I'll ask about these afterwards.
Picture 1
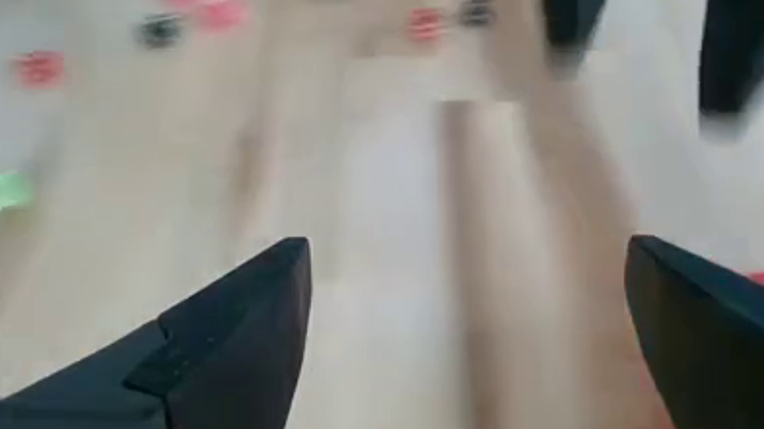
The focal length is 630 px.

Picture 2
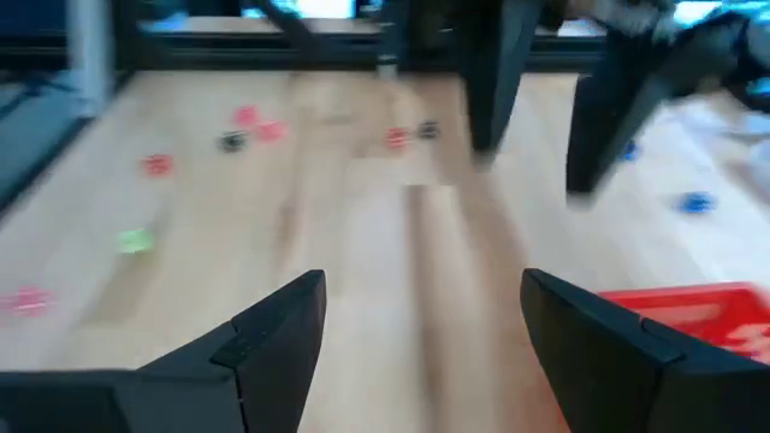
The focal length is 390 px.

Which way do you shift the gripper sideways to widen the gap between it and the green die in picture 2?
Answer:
right
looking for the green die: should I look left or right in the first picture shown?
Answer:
left
